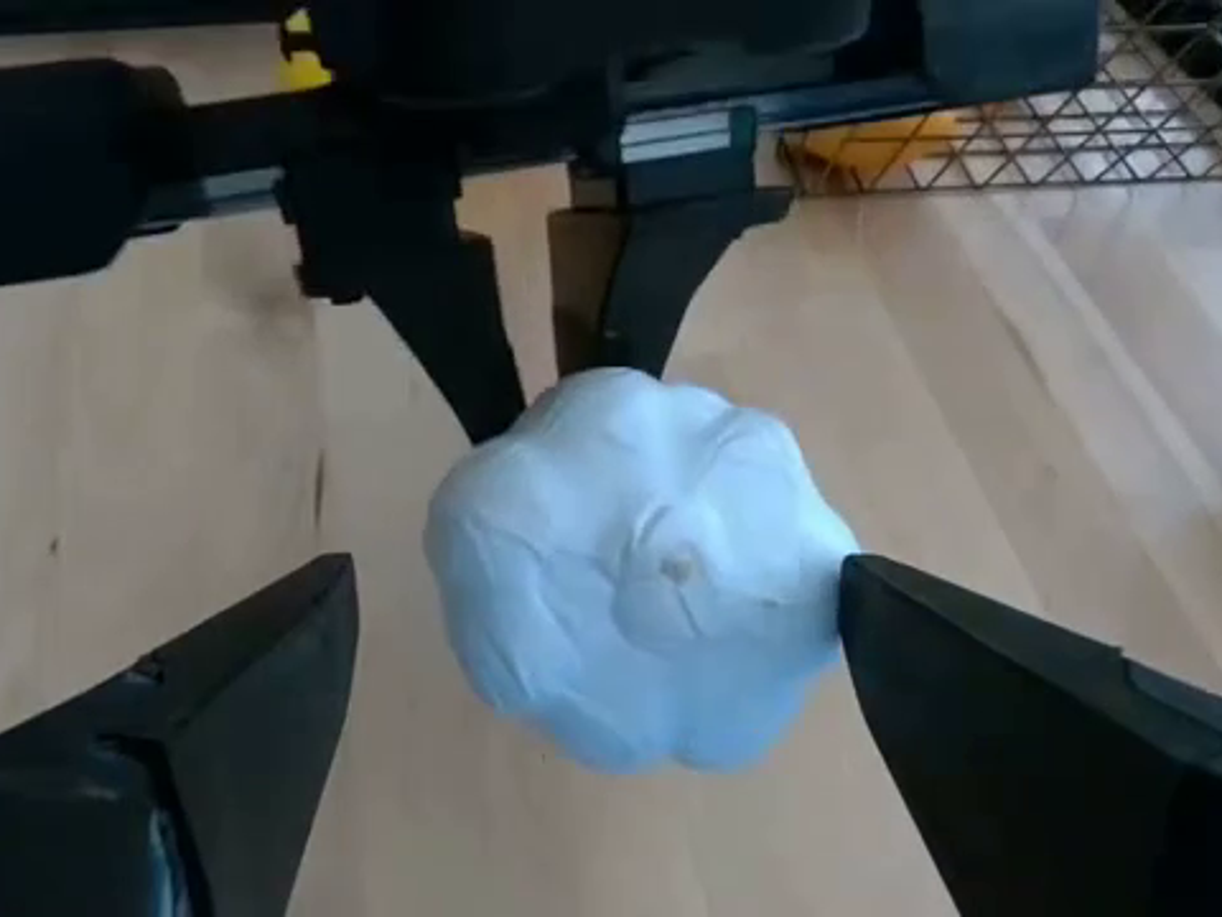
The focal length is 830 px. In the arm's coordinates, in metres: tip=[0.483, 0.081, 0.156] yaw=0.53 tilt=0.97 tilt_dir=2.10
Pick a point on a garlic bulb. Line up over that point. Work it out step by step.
Garlic bulb: at (640, 566)
Spot straight below the gripper: (595, 596)
Offset right in the picture ≈ 0.005 m
Offset up in the picture ≈ 0.002 m
Picture right, in the arm's axes = (cos(yaw), sin(yaw)) = (cos(0.53), sin(0.53)) = (0.863, 0.506)
Picture up, in the arm's axes = (-sin(yaw), cos(yaw)) = (-0.506, 0.863)
Move = offset right * picture right + offset up * picture up = 0.005 * (0.863, 0.506) + 0.002 * (-0.506, 0.863) = (0.003, 0.004) m
New position = tip + move = (0.483, 0.081) + (0.003, 0.004) = (0.486, 0.085) m
Distance to move = sqrt(0.003^2 + 0.004^2) = 0.005 m
Lined up before the move (within 0.02 m)? 0.005 < 0.02, so yes
